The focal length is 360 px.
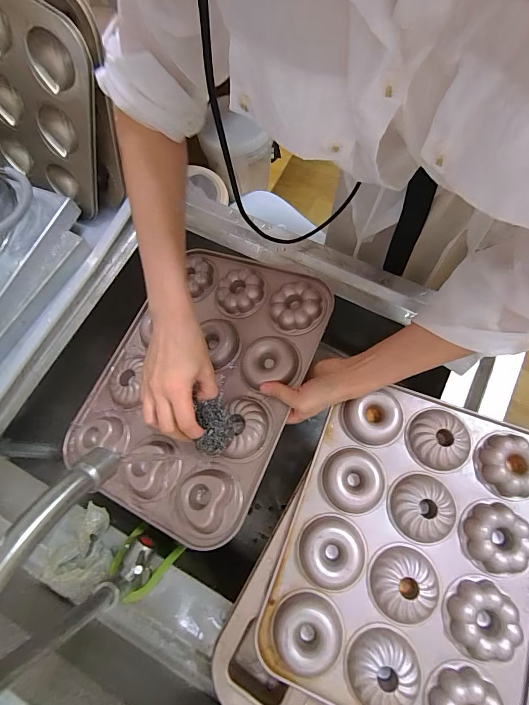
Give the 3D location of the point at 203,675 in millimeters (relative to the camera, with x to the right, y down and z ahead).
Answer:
(-65, 352, 394)

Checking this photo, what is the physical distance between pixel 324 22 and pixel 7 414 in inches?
21.75

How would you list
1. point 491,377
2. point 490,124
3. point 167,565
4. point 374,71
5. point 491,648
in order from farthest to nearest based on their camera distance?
point 491,377 → point 167,565 → point 491,648 → point 374,71 → point 490,124

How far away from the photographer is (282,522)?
0.404 m

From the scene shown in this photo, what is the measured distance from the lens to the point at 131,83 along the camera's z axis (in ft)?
1.061

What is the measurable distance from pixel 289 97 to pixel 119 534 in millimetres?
485

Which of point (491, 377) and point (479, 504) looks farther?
point (491, 377)

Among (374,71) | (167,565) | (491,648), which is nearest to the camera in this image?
(374,71)

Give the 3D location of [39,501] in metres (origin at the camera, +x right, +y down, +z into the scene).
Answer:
(-0.121, 0.080, 0.196)

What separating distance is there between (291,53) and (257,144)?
3.571 ft

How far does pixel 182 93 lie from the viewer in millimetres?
335

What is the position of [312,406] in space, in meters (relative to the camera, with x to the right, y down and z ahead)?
(0.053, 0.059, 0.395)

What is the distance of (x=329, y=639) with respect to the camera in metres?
0.346

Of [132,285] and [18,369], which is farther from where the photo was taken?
[132,285]

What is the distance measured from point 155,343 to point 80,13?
1.250 feet

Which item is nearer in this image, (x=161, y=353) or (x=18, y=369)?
(x=161, y=353)

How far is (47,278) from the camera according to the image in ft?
1.751

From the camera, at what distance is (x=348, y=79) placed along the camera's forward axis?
0.233 m

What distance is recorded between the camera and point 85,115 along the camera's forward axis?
452 millimetres

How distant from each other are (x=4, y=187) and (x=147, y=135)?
1.076 ft

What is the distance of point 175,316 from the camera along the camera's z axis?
368mm

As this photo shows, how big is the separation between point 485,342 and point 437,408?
0.390 ft

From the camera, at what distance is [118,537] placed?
439mm
